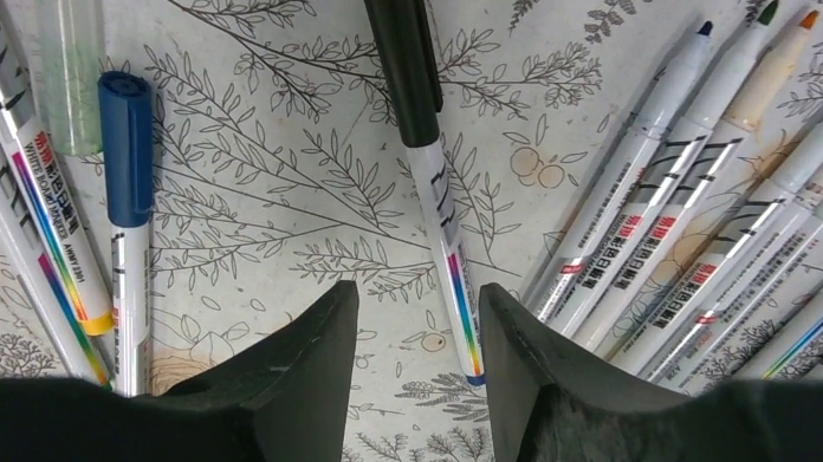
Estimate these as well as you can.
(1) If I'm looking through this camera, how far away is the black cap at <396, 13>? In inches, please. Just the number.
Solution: 4.8
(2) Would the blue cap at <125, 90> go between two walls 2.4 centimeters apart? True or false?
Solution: true
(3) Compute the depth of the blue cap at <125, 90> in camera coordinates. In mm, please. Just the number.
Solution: 127
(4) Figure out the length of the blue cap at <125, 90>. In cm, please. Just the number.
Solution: 4.2
